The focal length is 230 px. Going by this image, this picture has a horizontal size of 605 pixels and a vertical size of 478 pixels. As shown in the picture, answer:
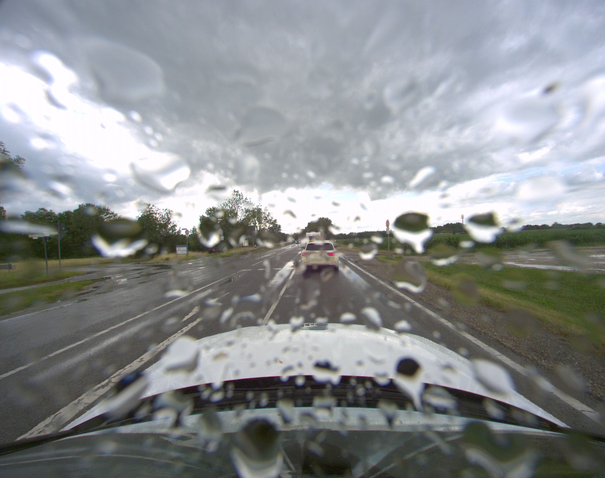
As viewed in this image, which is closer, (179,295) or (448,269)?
(179,295)

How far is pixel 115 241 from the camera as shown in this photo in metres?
52.4

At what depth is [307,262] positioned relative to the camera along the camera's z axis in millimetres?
10144

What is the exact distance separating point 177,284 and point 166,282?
158 centimetres

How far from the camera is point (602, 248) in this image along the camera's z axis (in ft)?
72.9

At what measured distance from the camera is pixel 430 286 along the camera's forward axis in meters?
7.67

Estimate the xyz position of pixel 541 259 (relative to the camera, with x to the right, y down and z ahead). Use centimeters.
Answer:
(1647, 151, 1586)

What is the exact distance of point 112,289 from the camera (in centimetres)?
901

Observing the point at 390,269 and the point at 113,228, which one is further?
the point at 113,228

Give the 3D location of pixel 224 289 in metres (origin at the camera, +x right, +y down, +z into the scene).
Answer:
(-2.66, 1.67, 7.36)

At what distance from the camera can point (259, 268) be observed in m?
13.0

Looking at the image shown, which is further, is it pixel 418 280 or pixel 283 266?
pixel 283 266

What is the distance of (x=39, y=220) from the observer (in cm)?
4492

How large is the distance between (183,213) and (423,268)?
26.1 meters

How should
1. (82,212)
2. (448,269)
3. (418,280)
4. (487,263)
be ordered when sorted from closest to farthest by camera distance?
(418,280) → (448,269) → (487,263) → (82,212)

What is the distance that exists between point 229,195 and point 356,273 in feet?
127

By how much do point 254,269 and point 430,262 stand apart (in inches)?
463

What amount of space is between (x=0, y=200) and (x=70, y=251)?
5057 cm

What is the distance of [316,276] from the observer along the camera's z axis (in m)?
9.67

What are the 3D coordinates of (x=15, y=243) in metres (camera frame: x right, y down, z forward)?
(-55.45, 1.05, 43.05)

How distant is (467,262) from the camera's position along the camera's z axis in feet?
51.5

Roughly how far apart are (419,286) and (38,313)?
1097cm

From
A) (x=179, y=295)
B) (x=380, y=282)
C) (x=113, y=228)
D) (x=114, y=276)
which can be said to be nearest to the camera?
(x=179, y=295)
